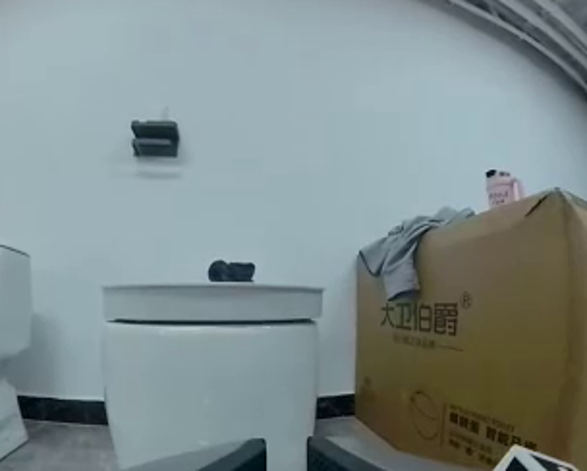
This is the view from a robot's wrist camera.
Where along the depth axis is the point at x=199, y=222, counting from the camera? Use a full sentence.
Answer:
By my estimate, the point at x=199, y=222 is 103.7 cm from the camera.
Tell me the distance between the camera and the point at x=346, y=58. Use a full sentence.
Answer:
The camera sees the point at x=346, y=58 at a depth of 137.1 cm.
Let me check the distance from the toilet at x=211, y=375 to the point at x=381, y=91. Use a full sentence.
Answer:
From the toilet at x=211, y=375 to the point at x=381, y=91 it is 147.9 cm.
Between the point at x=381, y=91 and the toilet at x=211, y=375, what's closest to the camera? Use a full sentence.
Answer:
The nearer to the camera, of the point at x=381, y=91 and the toilet at x=211, y=375, is the toilet at x=211, y=375.
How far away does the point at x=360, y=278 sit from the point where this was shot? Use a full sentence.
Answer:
The image puts the point at x=360, y=278 at a depth of 108.0 cm.
